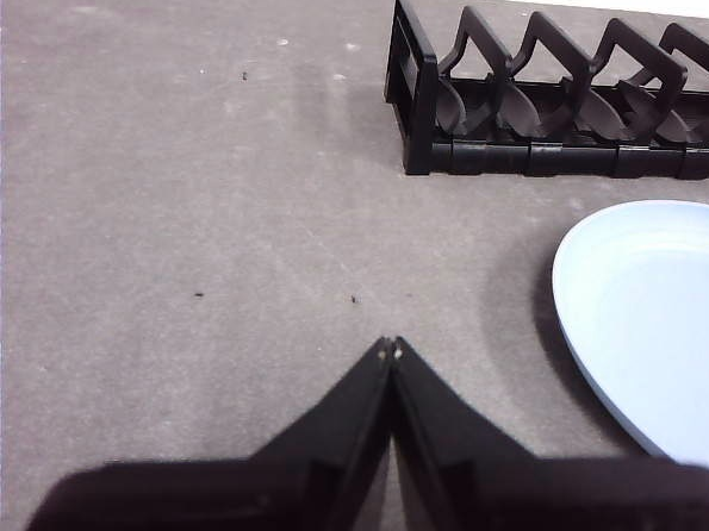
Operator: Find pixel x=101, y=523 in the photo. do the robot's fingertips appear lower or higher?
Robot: The robot's fingertips are higher in the photo.
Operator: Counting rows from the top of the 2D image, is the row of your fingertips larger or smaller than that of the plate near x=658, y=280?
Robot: The row number is larger for the fingertips.
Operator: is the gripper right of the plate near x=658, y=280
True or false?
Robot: False
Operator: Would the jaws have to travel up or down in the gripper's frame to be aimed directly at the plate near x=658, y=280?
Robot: Shift down.
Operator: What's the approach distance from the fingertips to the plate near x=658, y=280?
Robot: Still 6.2 inches.
